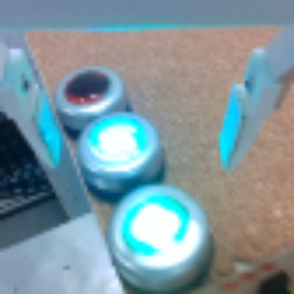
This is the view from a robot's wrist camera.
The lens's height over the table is 0.250 metres.
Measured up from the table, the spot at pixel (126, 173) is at 0.034 metres.
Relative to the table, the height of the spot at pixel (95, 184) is 0.022 metres.
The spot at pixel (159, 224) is 0.039 metres above the table.
